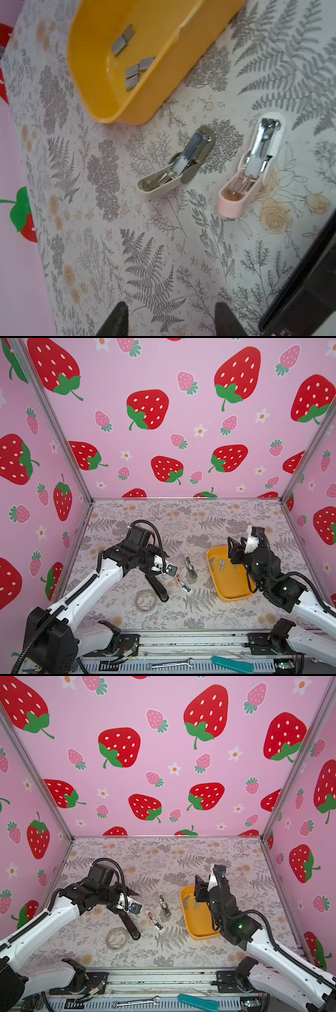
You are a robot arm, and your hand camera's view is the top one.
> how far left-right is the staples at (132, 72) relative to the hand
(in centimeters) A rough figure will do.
Left: 5 cm
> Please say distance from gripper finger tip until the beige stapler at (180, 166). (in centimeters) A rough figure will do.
About 17 cm
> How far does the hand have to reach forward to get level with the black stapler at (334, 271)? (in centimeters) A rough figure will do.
About 4 cm
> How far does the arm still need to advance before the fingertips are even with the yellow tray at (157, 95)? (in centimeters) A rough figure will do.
About 22 cm
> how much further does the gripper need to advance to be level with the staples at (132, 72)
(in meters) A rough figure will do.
About 0.28 m
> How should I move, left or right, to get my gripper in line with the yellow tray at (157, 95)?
Left
